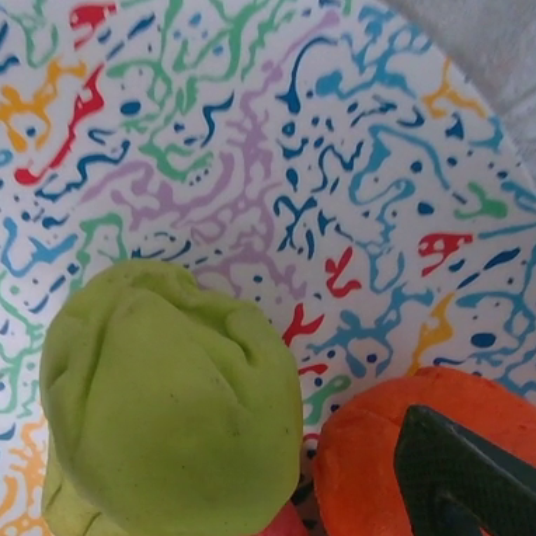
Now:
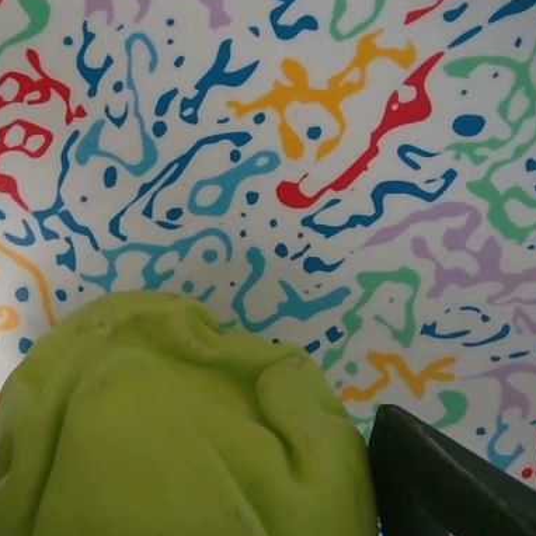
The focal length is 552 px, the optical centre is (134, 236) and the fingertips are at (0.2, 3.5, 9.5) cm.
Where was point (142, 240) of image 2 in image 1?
out of view
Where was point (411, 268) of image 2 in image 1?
[115, 212]
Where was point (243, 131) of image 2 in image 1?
out of view
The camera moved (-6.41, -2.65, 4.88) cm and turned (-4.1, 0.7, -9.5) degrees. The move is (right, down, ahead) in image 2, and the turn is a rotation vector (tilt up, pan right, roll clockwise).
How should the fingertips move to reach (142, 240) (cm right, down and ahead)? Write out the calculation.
Same point in image 1: out of view, so can't triangulate
Estimated depth: about 12.0 cm
Right of the camera = (x - centre x) * depth / focal length = (142 - 134) * 12.0 / 552 = 0.2 cm
Down from the camera = (y - centre y) * depth / focal length = (240 - 236) * 12.0 / 552 = 0.1 cm
From the fingertips = (right, down, depth) - fingertips = (0.2, 0.1, 12.0) - (0.2, 3.5, 9.5) = (0.0, -3.4, 2.5) cm
Would the fingertips close on that exact spot? no
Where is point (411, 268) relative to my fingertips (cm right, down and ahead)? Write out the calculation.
Same point in image 1: (115, 212)
Lens distortion: small
With the camera's turn undone = (115, 212) rotated by (4.1, -0.7, 9.5) degrees = (116, 169)
Disparity in x = 116 - 411 = -295 px
Pixels from centre = 116 - 134 = -18 px
Depth = (focal length * move right - pixels from centre * move ahead) / disparity = (552 * (-6.41) - (-18) * 4.88) / (-295) = (-3538.32 - (-87.84)) / (-295) = -3450.48 / (-295) = 11.7 cm
Right of the camera = (x - centre x) * depth / focal length = (411 - 134) * 11.7 / 552 = 5.9 cm
Down from the camera = (y - centre y) * depth / focal length = (268 - 236) * 11.7 / 552 = 0.7 cm
From the fingertips = (right, down, depth) - fingertips = (5.9, 0.7, 11.7) - (0.2, 3.5, 9.5) = (5.7, -2.8, 2.2) cm
Would the fingertips close on that exact spot? no
